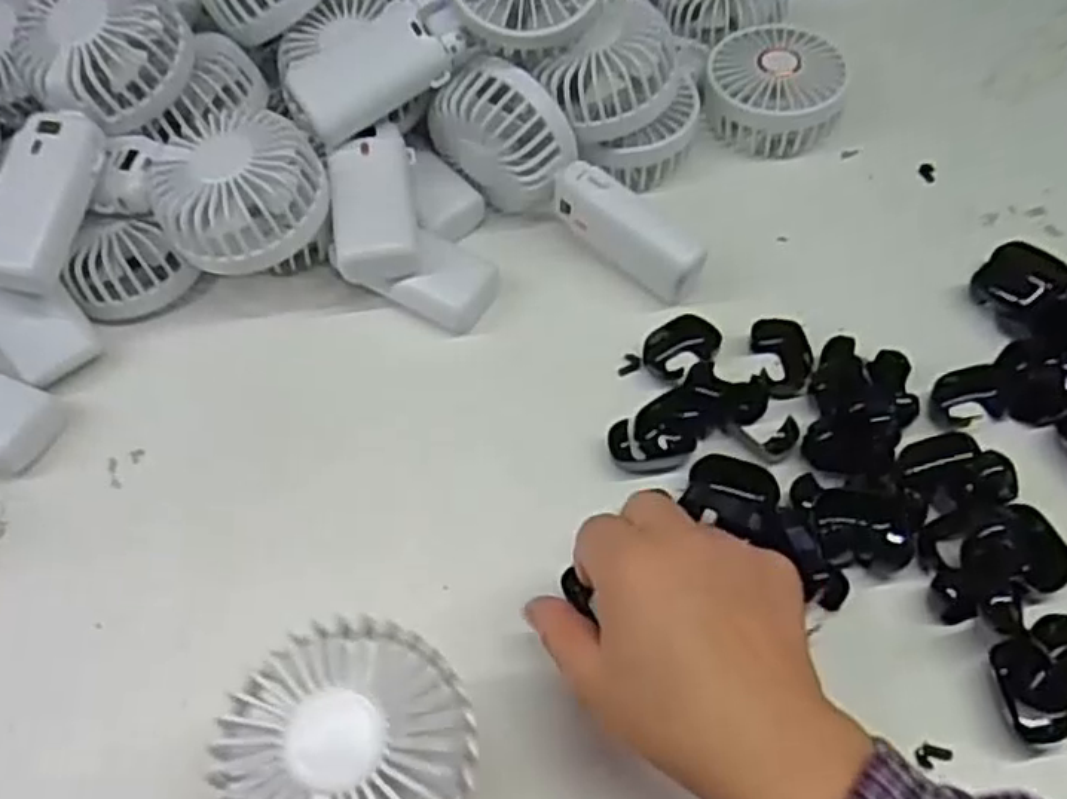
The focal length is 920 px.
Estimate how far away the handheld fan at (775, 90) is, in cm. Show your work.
Endpoints: (703, 90), (845, 90)
Real span ≈ 9.0 cm
Span in pixels = 845 − 703 = 142 px
Depth = focal length × real span ÷ span in pixels = 920 × 9.0 ÷ 142 = 58.3 cm
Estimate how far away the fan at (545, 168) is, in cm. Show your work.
Endpoints: (451, 77), (676, 302)
Real span ≈ 18.0 cm
Span in pixels = √((676 − 451)² + (302 − 77)²) = 318 px
Depth = focal length × real span ÷ span in pixels = 920 × 18.0 ÷ 318 = 52.1 cm
